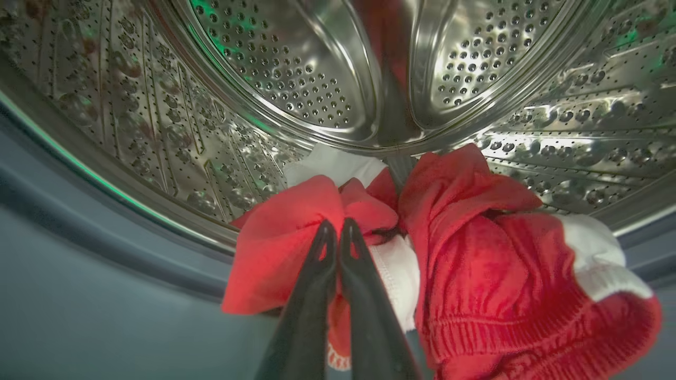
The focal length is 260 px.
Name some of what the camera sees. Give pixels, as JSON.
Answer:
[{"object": "clothes", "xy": [476, 275]}]

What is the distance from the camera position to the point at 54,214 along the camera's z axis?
117mm

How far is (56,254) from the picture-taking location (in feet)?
0.365
